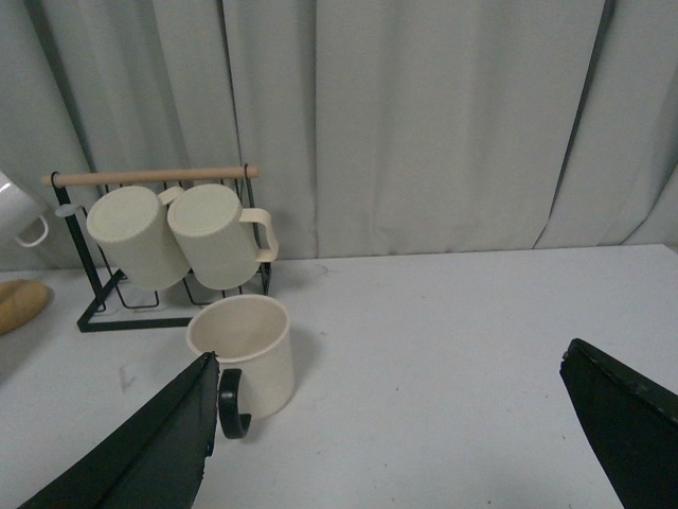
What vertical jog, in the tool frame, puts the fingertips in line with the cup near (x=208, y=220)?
Down by 10.9 centimetres.
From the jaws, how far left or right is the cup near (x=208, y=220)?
Left by 14.2 centimetres.
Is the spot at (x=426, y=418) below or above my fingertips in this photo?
Below.
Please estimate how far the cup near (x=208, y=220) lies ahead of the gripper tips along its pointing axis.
31.3 centimetres.
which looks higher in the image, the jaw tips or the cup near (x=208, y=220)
The cup near (x=208, y=220).
